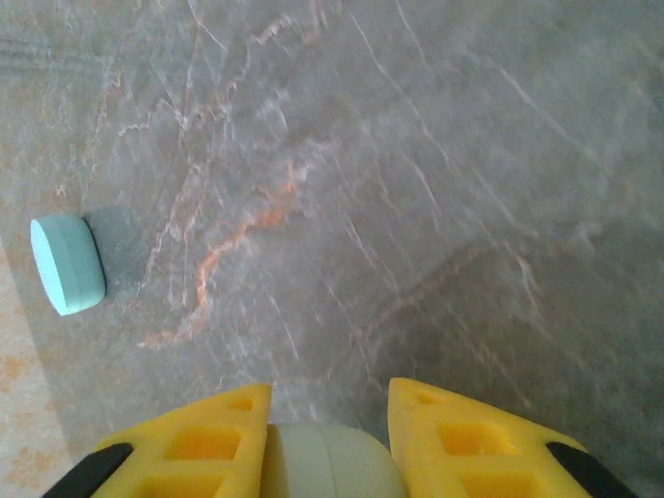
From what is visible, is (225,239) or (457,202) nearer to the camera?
(457,202)

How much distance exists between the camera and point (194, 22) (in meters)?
0.128

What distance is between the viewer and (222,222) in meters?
0.144

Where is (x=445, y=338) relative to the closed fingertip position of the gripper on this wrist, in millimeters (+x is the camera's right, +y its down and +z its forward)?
(25, -14, 0)

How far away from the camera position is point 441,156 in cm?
8.3

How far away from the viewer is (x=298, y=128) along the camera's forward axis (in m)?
0.108

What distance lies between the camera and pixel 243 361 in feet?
0.516

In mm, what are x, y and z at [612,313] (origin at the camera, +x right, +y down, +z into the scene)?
(48, 12, 69)

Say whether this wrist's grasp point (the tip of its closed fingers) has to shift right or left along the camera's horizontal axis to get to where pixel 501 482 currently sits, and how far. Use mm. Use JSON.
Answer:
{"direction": "right", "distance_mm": 24}

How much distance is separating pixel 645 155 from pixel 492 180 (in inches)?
0.94

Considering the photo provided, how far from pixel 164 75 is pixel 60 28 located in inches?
4.07

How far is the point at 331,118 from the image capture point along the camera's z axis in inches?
3.94

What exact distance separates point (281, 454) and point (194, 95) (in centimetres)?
11.6

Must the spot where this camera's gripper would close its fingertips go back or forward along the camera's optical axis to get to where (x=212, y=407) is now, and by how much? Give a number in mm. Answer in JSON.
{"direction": "back", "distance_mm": 18}

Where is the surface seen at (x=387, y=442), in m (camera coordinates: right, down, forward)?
(0.015, 0.056, 0.114)

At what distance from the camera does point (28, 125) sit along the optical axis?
0.915ft

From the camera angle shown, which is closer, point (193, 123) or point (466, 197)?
point (466, 197)

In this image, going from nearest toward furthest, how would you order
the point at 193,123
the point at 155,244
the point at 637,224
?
1. the point at 637,224
2. the point at 193,123
3. the point at 155,244

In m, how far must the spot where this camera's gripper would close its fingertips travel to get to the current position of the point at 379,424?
0.029

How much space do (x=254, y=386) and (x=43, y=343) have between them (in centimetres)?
48.4

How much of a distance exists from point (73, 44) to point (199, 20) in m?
0.113

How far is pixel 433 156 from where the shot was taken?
3.33 inches

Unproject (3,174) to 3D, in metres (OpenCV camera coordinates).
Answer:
(-0.309, -0.066, 0.373)

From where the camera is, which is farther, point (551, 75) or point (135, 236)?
point (135, 236)

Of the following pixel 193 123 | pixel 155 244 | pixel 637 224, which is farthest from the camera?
pixel 155 244

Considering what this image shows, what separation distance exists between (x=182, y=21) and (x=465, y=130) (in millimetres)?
106

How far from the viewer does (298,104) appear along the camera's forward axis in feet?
0.349
